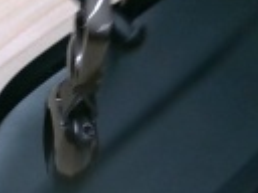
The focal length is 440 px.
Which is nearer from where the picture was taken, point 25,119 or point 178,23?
point 25,119

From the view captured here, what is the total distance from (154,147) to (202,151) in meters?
0.033

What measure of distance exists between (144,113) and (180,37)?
0.066 m

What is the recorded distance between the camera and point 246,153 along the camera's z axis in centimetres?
30.0

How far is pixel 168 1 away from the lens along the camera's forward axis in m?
0.333

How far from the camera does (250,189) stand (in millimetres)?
290

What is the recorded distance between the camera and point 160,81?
30.7cm

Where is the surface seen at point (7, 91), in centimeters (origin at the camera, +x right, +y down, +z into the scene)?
(-7.3, -0.3, 25.9)

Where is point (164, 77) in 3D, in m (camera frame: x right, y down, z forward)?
(0.024, -0.013, 0.309)

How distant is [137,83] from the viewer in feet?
0.993

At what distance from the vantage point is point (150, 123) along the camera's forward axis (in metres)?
0.293

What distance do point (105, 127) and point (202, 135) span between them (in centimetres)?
6.6

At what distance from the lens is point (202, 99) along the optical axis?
30.8cm

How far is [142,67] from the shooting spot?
0.308 metres

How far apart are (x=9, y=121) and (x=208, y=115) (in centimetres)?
13.4

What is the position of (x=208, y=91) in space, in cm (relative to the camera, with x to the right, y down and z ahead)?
(5.4, -0.3, 31.2)

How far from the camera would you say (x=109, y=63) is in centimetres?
30.4

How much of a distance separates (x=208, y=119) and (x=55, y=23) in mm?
126

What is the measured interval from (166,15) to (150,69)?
0.152ft
